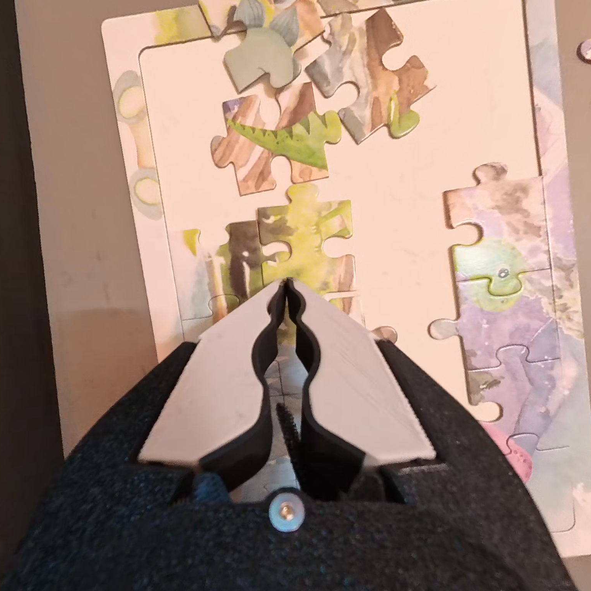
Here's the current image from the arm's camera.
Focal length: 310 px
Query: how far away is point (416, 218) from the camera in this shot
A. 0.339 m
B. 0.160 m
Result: B
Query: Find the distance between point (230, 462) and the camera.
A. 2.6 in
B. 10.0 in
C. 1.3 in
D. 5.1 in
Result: A
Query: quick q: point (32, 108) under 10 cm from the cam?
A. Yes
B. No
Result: B
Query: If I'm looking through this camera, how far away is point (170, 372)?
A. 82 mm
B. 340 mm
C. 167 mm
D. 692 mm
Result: A
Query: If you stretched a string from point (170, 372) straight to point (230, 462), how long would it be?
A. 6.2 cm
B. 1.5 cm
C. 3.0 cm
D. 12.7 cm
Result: C
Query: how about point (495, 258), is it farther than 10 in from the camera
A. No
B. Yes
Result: A
